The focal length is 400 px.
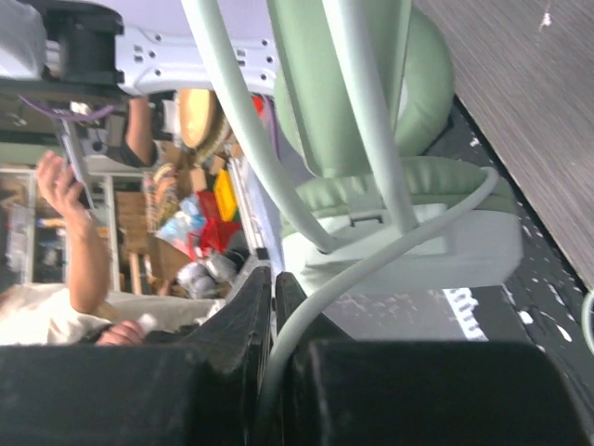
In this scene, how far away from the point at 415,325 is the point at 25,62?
19.13 inches

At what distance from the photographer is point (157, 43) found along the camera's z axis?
381 mm

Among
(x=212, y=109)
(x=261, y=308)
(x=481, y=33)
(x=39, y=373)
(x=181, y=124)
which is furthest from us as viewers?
(x=181, y=124)

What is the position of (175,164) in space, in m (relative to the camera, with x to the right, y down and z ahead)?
(-1.089, -0.520, 3.565)

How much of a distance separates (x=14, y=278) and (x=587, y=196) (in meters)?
3.97

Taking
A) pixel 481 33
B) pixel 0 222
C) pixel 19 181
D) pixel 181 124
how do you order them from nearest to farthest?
pixel 481 33 < pixel 181 124 < pixel 0 222 < pixel 19 181

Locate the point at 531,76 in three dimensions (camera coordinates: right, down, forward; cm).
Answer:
(21.3, -13.3, 37.3)

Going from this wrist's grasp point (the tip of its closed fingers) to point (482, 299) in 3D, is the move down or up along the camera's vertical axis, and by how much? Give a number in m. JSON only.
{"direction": "down", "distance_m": 0.058}

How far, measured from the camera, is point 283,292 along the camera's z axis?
0.379 feet

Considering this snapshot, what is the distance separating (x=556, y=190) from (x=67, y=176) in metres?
0.71

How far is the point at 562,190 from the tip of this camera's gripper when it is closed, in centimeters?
31.3

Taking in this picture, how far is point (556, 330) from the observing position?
354 millimetres

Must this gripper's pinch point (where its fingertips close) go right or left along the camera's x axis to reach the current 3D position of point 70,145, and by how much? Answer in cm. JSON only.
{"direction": "left", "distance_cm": 36.6}

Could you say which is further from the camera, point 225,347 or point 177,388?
point 225,347

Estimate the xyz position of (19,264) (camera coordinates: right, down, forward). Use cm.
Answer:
(-239.0, 35.6, 333.1)

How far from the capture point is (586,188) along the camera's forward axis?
33.5 cm

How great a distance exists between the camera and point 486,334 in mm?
410

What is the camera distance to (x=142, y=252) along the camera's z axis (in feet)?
11.88

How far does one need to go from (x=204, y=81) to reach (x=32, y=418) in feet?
1.36

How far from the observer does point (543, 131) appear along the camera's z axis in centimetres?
36.4

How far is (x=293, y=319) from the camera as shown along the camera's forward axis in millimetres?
88

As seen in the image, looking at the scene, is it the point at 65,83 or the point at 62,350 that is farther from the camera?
the point at 65,83

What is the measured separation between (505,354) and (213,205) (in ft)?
10.51

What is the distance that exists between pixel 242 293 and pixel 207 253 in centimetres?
303.0

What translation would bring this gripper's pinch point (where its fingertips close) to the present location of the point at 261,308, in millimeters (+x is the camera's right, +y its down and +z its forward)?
(0, 2, -48)

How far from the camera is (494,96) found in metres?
0.41

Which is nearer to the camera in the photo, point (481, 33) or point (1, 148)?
point (481, 33)
